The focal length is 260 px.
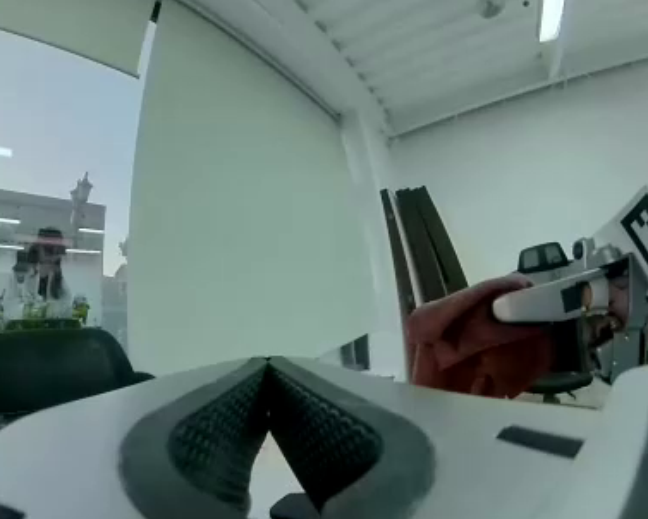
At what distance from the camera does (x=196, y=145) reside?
34.80 inches

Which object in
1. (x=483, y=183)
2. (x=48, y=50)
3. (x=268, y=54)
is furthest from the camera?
(x=483, y=183)

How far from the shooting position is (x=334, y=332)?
1578mm

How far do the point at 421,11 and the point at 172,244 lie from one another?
2421 mm

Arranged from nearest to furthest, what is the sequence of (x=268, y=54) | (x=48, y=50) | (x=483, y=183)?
1. (x=48, y=50)
2. (x=268, y=54)
3. (x=483, y=183)

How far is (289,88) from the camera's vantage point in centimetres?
161.9

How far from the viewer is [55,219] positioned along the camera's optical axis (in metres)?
0.480

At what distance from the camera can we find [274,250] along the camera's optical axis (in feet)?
3.966

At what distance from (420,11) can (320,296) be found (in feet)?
7.433

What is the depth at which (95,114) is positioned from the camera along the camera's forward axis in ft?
1.833

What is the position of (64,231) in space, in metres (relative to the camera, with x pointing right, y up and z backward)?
(-0.719, 0.063, -0.502)

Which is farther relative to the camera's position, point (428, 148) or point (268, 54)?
point (428, 148)

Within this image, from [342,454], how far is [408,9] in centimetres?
251.0

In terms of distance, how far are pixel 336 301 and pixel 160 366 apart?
1.125 metres

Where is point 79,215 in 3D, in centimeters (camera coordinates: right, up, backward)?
(-70.0, 11.4, -54.0)

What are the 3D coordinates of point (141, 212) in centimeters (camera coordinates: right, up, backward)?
(-56.5, 14.2, -67.4)

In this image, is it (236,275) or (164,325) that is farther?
(236,275)

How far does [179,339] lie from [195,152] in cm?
70.6

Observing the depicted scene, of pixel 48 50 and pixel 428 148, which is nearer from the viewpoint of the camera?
pixel 48 50

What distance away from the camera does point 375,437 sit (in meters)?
0.066

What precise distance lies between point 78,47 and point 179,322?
1.039 m

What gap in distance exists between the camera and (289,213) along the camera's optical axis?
1.359 m

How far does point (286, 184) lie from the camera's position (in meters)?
1.376
